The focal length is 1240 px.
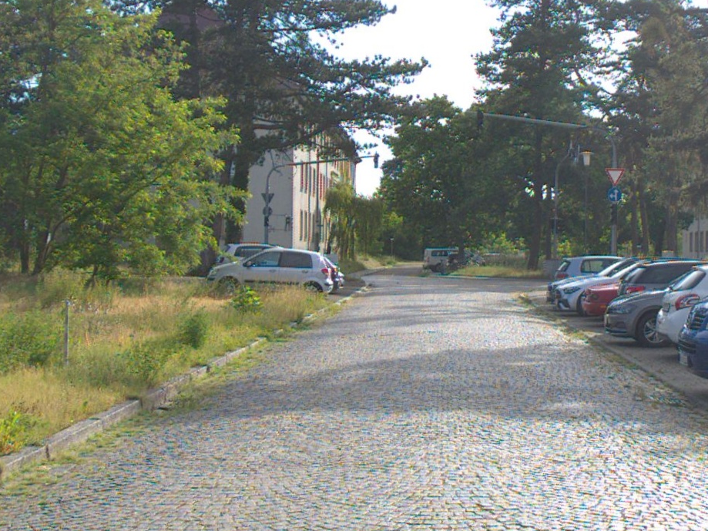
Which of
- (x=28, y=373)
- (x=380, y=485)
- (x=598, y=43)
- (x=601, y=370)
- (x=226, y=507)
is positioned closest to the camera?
(x=226, y=507)

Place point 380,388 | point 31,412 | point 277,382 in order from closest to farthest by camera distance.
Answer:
point 31,412 < point 380,388 < point 277,382

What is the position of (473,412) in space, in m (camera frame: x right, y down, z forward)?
(1.18, 1.37, 12.17)

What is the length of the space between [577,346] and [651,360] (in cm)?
246

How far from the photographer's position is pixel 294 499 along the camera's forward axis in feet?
25.6

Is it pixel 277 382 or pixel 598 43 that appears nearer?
pixel 277 382

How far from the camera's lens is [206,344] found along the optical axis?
58.2ft

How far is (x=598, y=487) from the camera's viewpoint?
27.0ft

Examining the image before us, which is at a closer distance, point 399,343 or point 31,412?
point 31,412

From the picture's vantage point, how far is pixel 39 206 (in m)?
35.4

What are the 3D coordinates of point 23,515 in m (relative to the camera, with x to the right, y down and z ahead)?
(-1.99, 1.45, 7.68)

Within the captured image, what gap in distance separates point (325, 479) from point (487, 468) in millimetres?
1381

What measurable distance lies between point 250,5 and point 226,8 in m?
1.20

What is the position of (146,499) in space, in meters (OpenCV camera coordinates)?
(-1.31, 1.41, 7.97)

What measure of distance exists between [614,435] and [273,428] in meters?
3.01

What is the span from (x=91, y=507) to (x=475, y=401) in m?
6.08

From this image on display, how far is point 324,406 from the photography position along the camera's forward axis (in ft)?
40.9

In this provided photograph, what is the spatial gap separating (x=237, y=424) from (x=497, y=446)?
2.59 m

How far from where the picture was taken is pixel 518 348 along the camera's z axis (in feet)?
66.8

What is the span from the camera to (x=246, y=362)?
1804 cm

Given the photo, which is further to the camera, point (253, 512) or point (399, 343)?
point (399, 343)

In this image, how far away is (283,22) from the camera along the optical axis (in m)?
60.6

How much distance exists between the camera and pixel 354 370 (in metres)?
16.1
